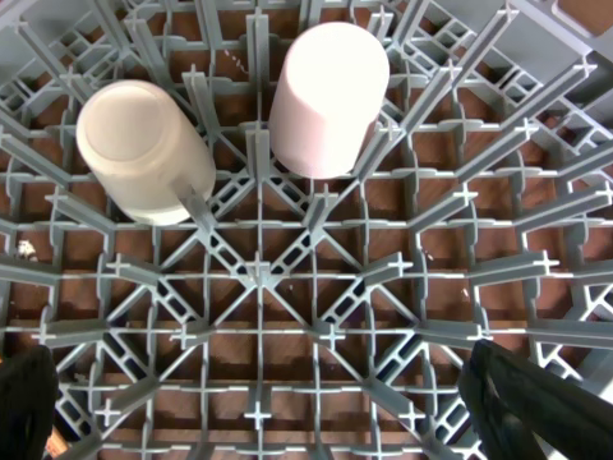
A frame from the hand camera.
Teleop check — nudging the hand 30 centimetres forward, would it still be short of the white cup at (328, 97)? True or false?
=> false
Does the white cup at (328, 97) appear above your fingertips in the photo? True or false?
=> true
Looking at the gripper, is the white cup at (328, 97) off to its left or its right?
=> right
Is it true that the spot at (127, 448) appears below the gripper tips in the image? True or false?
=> true
